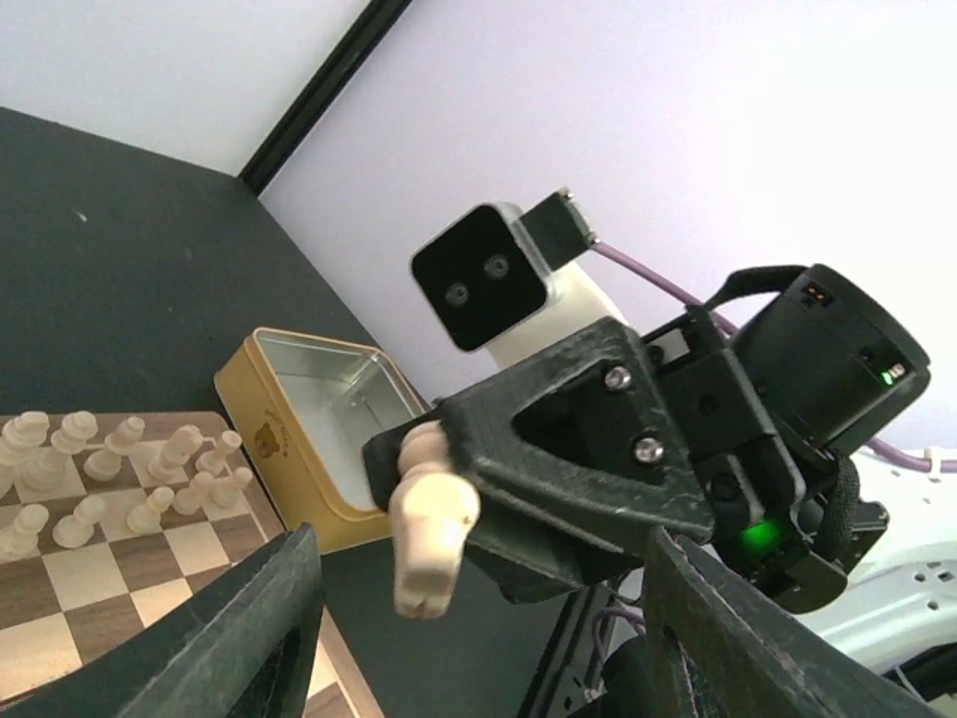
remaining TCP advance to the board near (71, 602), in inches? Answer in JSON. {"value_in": 4.7}
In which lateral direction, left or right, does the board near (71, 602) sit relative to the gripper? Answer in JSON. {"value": "left"}
